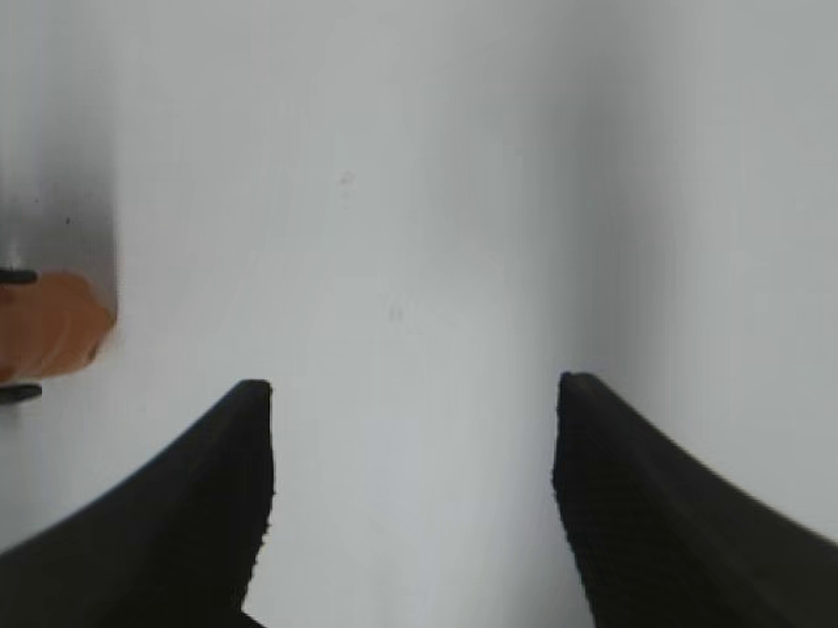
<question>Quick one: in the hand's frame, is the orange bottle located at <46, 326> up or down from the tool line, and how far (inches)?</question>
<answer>In gripper coordinates, the vertical correction needed to align with the orange bottle located at <46, 326> is 3.4 in down.</answer>
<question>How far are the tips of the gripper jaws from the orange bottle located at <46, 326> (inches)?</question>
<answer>Around 11.7 in to the orange bottle located at <46, 326>.</answer>
